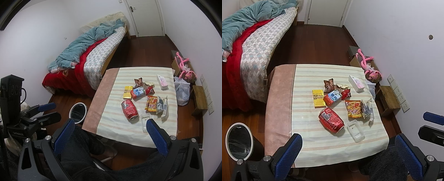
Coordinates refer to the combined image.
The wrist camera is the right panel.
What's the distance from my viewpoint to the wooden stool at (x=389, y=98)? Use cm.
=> 101.4
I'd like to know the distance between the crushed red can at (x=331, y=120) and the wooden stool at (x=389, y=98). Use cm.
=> 80.0
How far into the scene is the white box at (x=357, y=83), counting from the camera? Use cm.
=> 64.7
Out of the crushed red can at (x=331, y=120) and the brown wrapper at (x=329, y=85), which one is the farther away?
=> brown wrapper
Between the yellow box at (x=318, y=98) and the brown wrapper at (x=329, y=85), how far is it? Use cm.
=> 9.3
